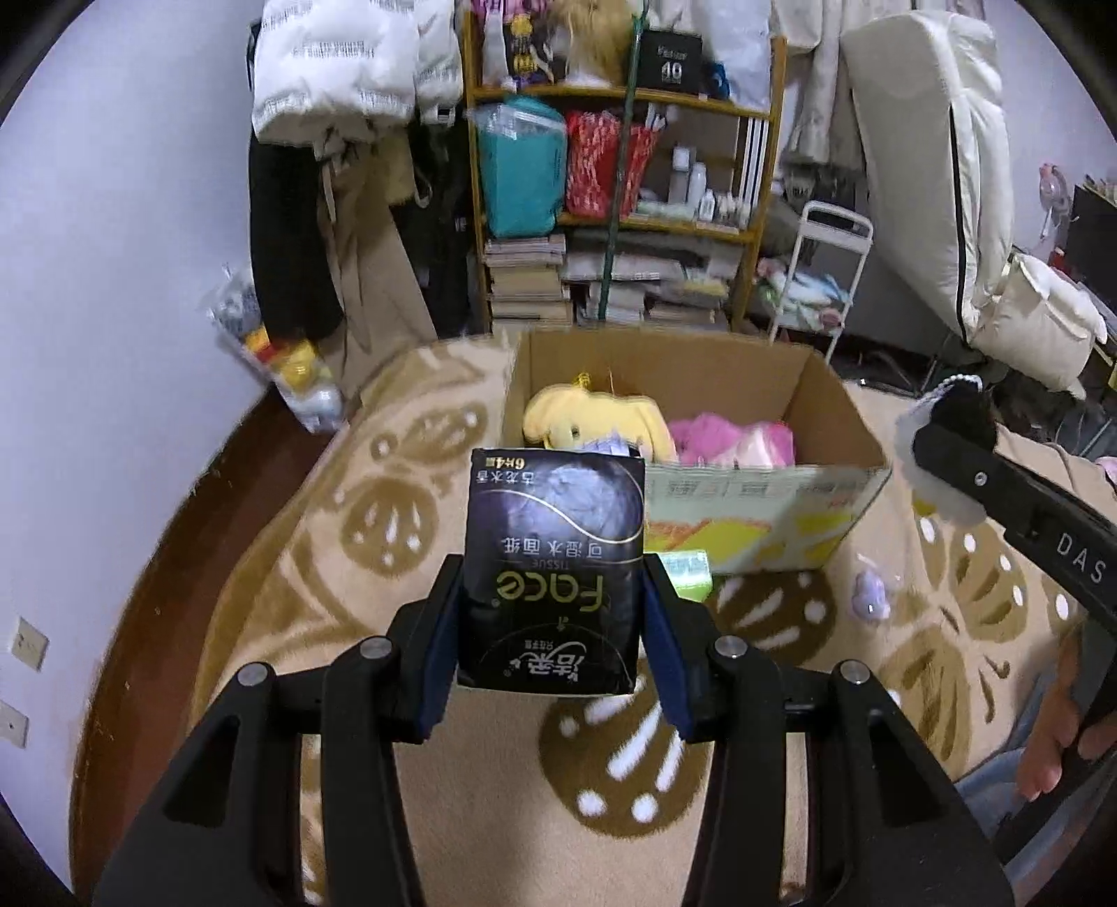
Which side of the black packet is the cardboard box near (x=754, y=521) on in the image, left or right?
right

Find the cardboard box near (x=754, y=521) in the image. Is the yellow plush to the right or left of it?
left

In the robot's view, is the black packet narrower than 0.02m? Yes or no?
no

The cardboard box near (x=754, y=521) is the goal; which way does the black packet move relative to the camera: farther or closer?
farther

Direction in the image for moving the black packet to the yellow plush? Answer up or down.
up

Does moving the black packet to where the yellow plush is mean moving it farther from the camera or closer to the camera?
farther

